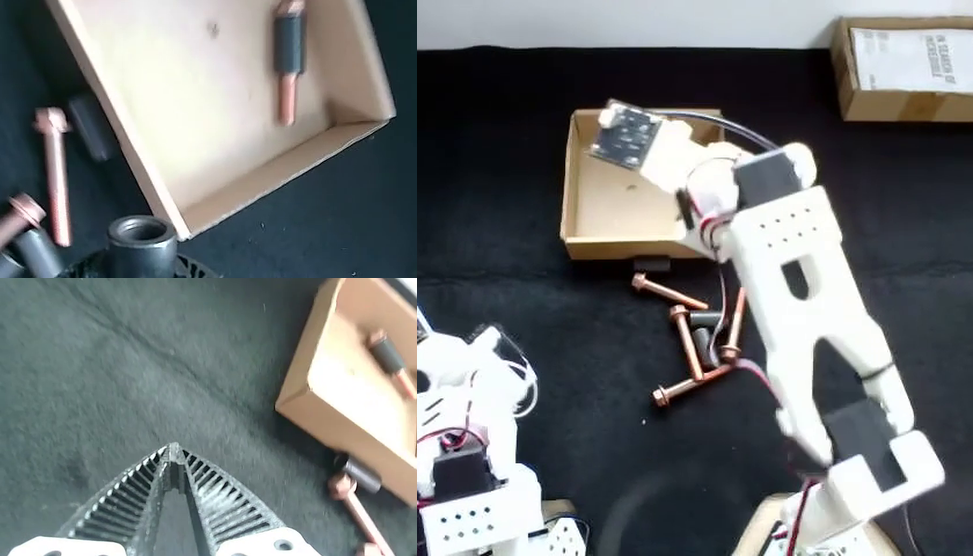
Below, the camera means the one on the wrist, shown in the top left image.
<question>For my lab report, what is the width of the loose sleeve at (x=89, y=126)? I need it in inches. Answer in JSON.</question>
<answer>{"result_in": 0.6}</answer>
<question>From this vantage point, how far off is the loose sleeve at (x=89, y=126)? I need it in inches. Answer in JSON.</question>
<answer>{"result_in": 9.0}</answer>
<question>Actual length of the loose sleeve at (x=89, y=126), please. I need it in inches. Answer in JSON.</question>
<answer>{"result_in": 1.5}</answer>
